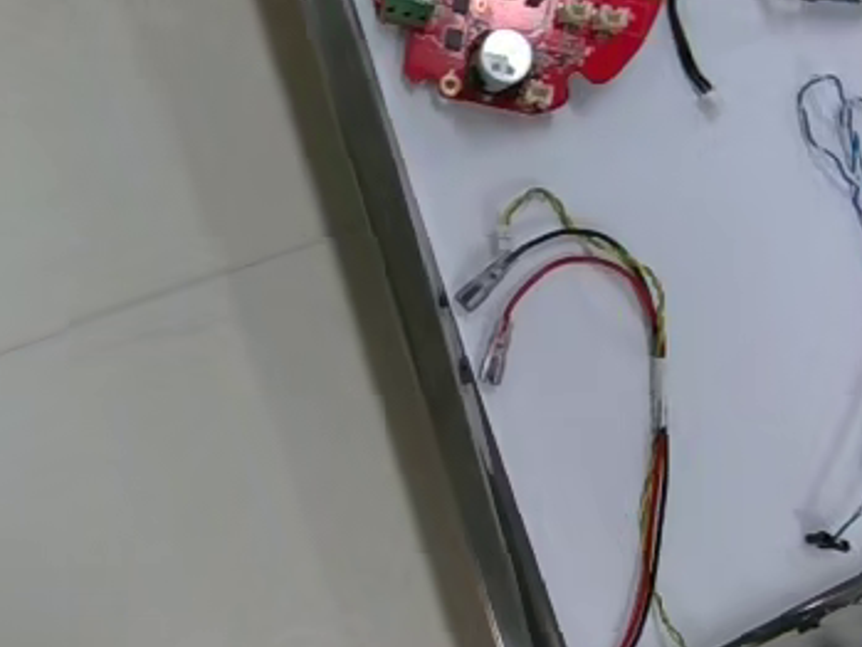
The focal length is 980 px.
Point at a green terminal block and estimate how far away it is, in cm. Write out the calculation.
Location: (406, 3)
Edges: (381, 2), (435, 2)
Span in pixels = 435 - 381 = 54 px
Real span ≈ 1.6 cm
Depth = focal length × real span / span in pixels = 980 × 1.6 / 54 = 29.0 cm
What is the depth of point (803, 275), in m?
0.34
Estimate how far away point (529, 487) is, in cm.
32.8
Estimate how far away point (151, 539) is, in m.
0.30
